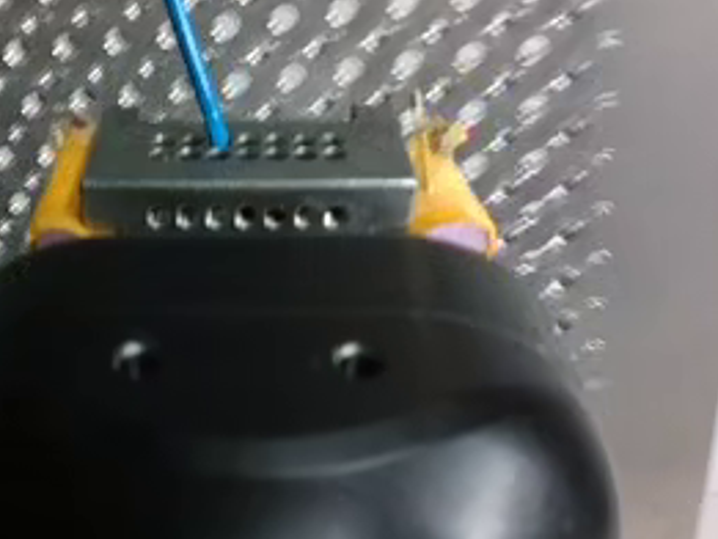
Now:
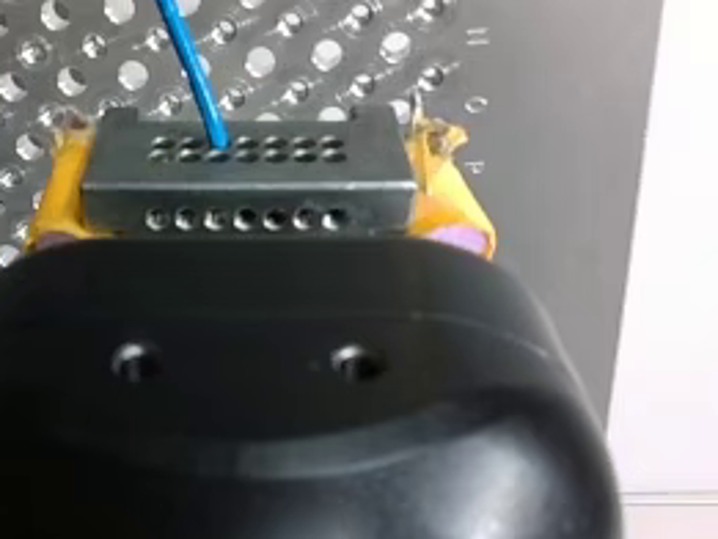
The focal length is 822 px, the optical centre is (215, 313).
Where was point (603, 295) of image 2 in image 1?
[714, 321]
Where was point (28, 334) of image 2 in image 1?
on the gripper
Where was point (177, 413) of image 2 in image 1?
on the gripper
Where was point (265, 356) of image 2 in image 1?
on the gripper
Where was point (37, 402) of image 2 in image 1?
on the gripper
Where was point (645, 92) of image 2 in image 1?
out of view
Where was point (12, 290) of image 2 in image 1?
on the gripper
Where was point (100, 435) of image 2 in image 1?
on the gripper
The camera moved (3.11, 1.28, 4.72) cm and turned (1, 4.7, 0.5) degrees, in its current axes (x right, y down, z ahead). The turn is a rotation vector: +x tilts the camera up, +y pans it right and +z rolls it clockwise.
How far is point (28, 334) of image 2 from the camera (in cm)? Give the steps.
In image 1: it moves with the camera, so can't triangulate
Estimated depth ≈ 9.7 cm
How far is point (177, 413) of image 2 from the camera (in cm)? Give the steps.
In image 1: it moves with the camera, so can't triangulate
Estimated depth ≈ 8.4 cm
